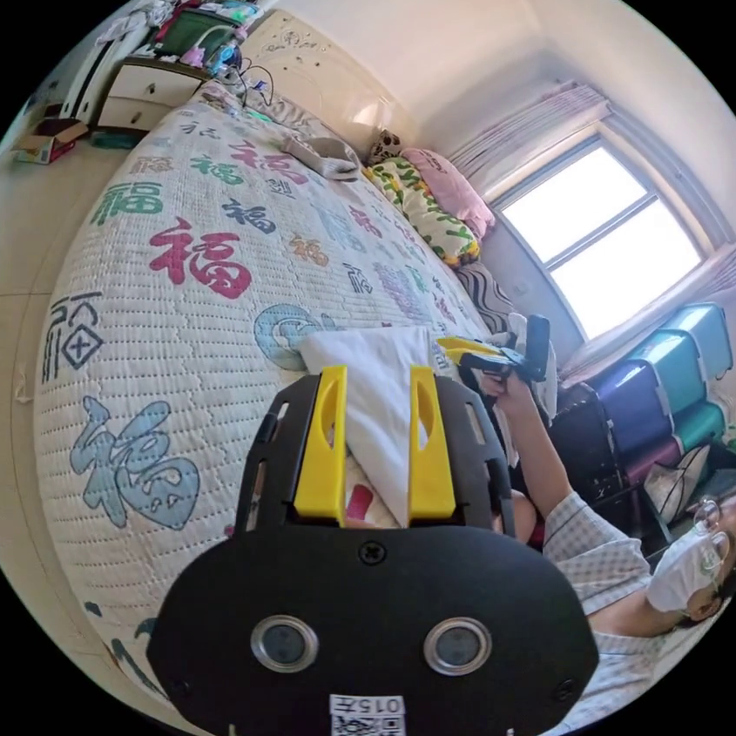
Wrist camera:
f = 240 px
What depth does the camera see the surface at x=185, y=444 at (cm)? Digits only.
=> 14.2
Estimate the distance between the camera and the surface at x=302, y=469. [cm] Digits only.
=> 7.3
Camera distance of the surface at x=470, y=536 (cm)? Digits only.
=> 4.8
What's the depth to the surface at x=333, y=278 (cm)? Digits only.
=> 40.0
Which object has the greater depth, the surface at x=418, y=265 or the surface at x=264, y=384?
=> surface at x=418, y=265
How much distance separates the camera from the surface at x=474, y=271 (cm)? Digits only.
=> 163.0
